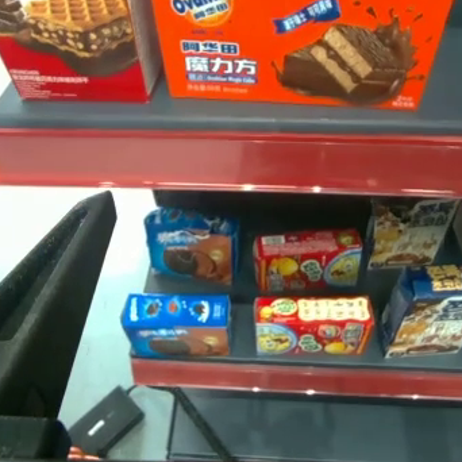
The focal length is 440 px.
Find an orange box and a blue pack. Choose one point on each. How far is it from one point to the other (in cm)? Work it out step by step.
Orange box: pixel (308, 46), depth ≈ 24.5 cm
Blue pack: pixel (176, 324), depth ≈ 48.6 cm
Gap in the image plane ≈ 23.2 cm
Depth gap = 48.6 − 24.5 = 24.1 cm
Total distance = √(gap in the image plane² + depth gap²) = √(23.2² + 24.1²) = 33.5 cm
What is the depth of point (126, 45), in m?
0.26
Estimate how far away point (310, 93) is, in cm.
26.6
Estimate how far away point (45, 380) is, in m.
0.09
